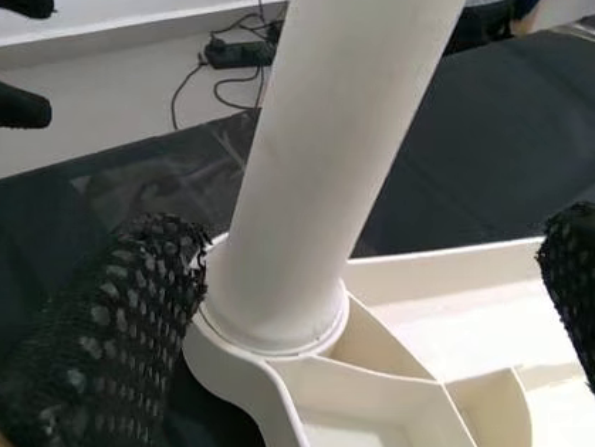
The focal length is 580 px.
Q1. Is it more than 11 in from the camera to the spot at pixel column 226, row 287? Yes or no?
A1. No.

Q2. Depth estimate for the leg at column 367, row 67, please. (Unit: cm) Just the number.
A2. 12.5

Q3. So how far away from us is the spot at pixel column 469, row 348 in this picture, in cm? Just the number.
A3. 22.3

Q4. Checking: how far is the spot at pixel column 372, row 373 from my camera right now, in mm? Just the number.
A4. 177

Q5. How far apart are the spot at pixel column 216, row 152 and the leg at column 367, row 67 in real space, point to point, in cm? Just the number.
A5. 16.3

